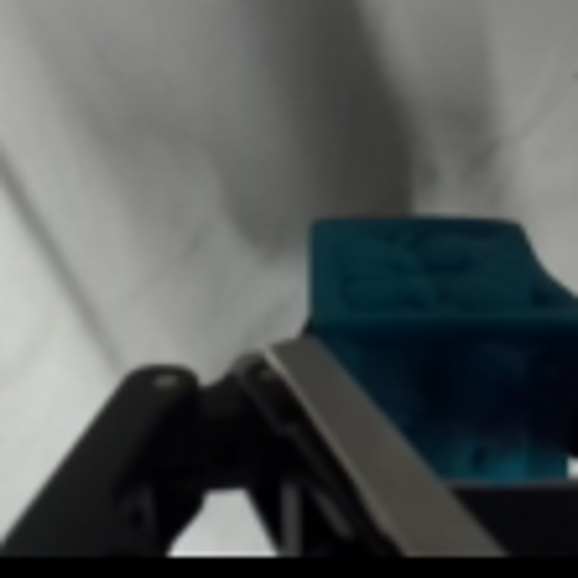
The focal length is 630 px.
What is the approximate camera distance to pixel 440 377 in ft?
0.400

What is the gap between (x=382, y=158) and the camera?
0.721 feet

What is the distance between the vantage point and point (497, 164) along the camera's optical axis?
222 mm

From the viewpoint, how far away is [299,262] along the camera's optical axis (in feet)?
0.782

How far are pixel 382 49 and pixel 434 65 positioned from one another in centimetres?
1.9

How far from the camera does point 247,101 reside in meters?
0.209

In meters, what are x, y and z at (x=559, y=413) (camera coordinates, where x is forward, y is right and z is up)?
(0.124, 0.052, -0.024)

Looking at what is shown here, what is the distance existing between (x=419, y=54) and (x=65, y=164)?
127mm

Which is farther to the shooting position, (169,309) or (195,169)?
(169,309)

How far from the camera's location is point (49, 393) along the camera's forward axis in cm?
26.4

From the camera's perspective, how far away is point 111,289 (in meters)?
0.242

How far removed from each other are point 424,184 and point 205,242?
0.271 feet

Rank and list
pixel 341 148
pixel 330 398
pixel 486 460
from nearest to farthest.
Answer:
pixel 330 398 < pixel 486 460 < pixel 341 148

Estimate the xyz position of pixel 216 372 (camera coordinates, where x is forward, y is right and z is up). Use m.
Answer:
(0.261, -0.030, -0.034)

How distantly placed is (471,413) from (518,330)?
1.9cm

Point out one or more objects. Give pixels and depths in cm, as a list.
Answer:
- blue cube (445, 351): 12.0 cm

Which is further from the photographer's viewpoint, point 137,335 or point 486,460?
point 137,335

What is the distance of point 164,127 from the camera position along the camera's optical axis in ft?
0.697
